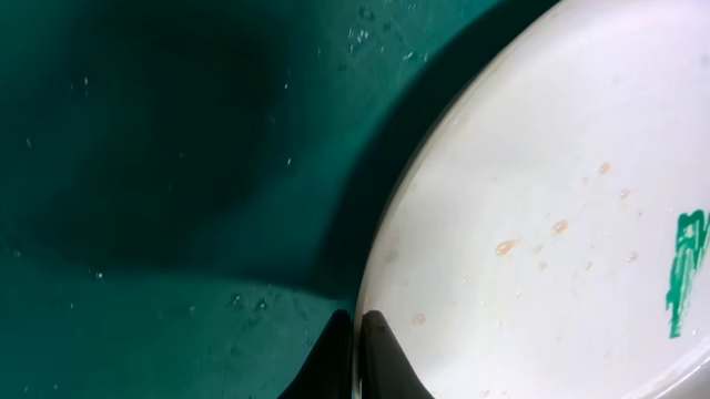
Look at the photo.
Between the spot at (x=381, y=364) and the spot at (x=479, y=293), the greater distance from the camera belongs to the spot at (x=479, y=293).
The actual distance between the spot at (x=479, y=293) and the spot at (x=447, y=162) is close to 1.8 inches.
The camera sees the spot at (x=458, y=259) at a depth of 4.3 inches.
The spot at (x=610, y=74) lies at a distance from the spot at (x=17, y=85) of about 5.7 inches.
